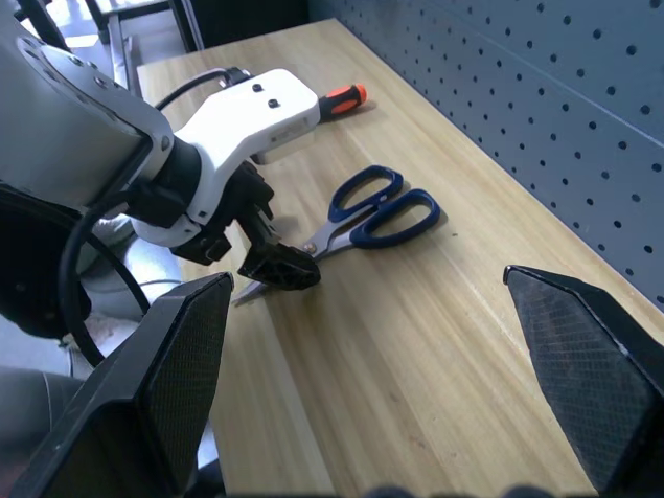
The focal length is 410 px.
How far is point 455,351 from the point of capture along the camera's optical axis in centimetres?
26.4

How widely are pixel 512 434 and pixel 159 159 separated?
240mm

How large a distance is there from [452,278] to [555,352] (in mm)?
218

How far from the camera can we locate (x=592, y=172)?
278 mm

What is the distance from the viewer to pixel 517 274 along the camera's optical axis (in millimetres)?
101

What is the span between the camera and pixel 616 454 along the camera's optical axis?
0.066 metres

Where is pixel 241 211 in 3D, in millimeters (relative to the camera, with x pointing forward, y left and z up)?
(248, 55, 22)

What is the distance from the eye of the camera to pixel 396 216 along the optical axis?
0.341 metres

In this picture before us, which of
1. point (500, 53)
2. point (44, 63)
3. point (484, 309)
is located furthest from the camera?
point (500, 53)

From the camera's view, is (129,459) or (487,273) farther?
(487,273)

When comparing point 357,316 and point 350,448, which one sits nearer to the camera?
point 350,448

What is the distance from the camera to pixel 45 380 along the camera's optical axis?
34.5 centimetres

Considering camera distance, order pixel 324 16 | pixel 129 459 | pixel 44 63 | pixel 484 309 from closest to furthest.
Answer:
pixel 129 459 < pixel 44 63 < pixel 484 309 < pixel 324 16

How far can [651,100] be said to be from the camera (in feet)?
0.740

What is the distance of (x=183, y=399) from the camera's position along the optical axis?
73mm

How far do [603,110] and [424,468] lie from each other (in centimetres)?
23.8

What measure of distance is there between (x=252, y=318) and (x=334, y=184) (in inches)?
5.67

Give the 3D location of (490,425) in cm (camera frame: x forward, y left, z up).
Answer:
(23.4, -9.0, -10.1)

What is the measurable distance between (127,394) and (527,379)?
0.810 ft

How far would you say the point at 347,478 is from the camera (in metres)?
0.222

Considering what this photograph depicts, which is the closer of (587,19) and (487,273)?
(587,19)

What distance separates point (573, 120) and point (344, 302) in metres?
0.198

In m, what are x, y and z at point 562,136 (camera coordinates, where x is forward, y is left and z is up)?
(0.291, -0.162, 0.079)
